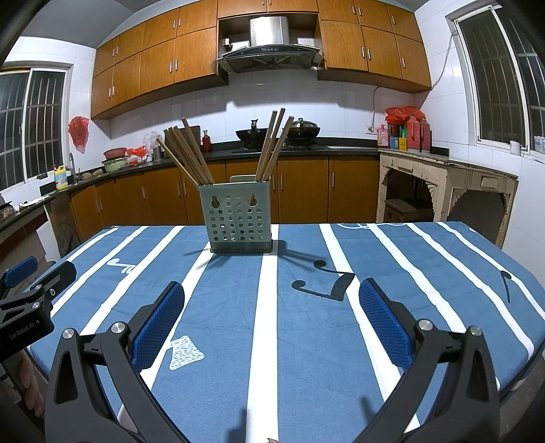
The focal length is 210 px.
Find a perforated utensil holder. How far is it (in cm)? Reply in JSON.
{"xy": [237, 207], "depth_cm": 38.2}
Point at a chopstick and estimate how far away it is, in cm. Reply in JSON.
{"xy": [264, 159], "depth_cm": 33.2}
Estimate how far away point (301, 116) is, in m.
1.847
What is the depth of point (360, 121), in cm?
181.9
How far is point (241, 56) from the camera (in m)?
1.301
